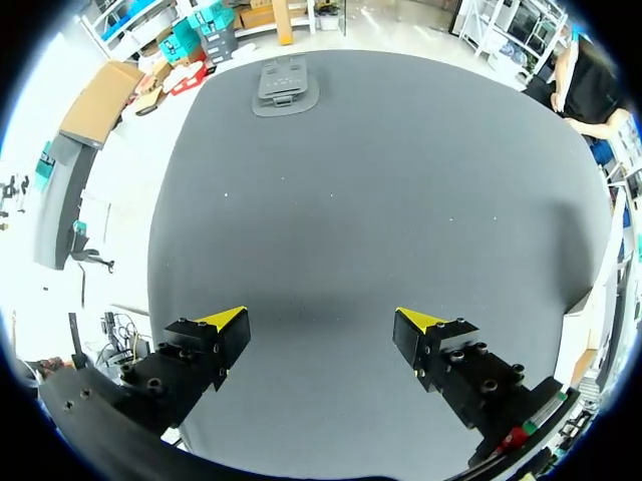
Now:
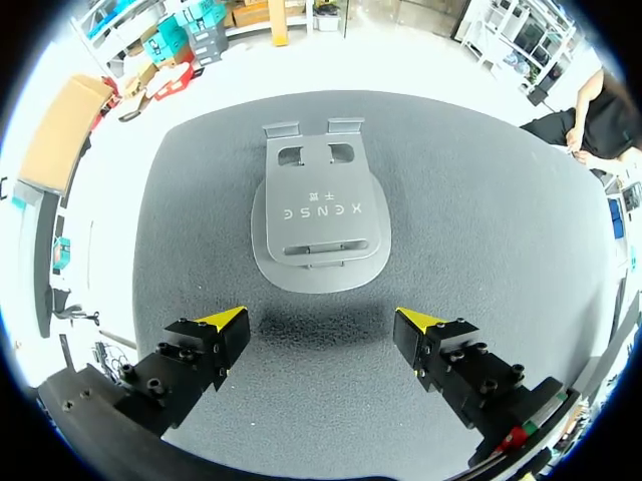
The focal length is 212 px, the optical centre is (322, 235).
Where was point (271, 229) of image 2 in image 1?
[260, 90]
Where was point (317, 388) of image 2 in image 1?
[271, 159]
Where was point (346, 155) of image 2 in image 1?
[297, 69]
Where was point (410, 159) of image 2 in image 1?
[336, 72]
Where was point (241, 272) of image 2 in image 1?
[244, 115]
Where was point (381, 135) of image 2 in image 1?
[321, 65]
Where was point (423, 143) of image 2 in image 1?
[346, 66]
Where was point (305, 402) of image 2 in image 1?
[263, 170]
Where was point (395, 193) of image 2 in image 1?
[324, 83]
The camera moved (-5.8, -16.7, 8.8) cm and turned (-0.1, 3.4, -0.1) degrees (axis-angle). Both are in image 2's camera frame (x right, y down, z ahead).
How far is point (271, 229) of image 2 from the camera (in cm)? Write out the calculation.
Match in image 1: (260, 90)
Lens distortion: too large to triangulate
Depth ≈ 10.4 cm
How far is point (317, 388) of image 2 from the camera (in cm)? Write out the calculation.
Match in image 1: (271, 159)
Lens distortion: too large to triangulate
Depth ≈ 10.3 cm
